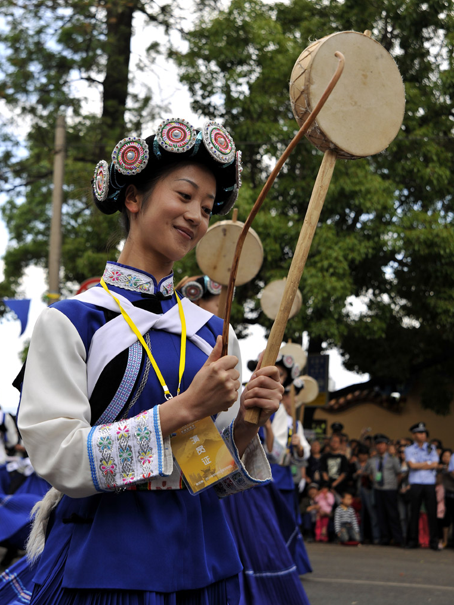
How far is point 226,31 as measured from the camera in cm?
1462

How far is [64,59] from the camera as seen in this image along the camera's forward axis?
1435 cm

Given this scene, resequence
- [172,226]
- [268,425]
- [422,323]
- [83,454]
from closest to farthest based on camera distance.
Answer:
[83,454]
[172,226]
[268,425]
[422,323]

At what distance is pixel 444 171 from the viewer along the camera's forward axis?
1471 cm

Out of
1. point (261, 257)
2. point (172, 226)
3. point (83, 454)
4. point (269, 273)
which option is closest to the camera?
point (83, 454)

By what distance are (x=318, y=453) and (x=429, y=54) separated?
8453mm

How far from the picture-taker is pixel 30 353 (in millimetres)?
1792

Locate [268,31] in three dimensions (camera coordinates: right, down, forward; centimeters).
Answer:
(77, -502, 1455)

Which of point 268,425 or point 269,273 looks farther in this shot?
point 269,273

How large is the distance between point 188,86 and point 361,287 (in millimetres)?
5484

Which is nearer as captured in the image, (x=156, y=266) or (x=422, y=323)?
(x=156, y=266)

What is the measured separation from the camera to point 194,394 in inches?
66.0

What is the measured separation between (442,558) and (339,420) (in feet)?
38.9

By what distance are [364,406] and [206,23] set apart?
1118 cm

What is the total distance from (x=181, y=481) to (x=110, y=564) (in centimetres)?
24

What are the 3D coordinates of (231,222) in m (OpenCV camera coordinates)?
(0.03, -0.45, 4.41)

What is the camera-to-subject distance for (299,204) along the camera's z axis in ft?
48.9

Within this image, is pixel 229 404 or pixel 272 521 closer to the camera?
pixel 229 404

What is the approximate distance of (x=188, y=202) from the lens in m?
1.99

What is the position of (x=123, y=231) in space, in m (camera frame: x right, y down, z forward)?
(-0.29, -0.20, 2.21)

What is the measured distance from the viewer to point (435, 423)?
20195 millimetres

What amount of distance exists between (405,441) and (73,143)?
8359mm

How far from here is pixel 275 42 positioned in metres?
14.5
